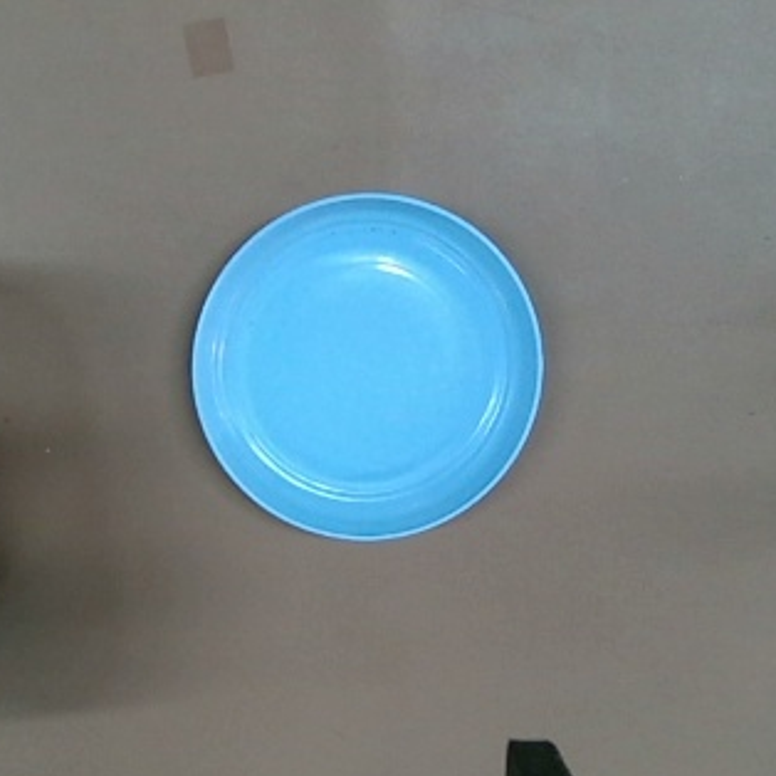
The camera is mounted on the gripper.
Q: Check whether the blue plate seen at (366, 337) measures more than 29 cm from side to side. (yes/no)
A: no
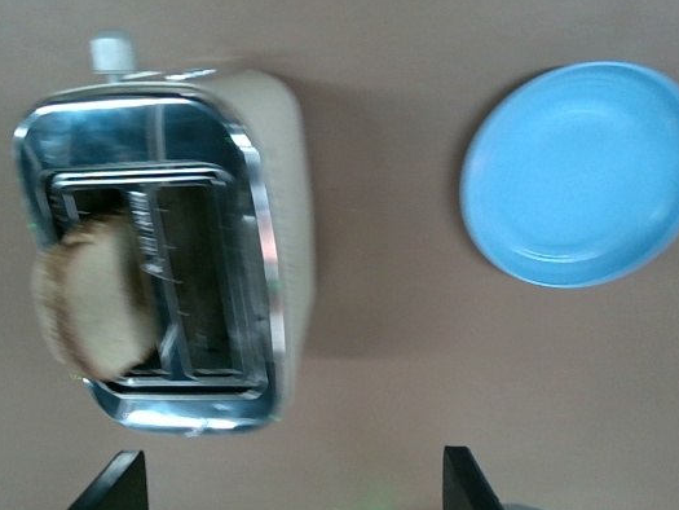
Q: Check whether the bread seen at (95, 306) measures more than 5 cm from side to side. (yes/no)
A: yes
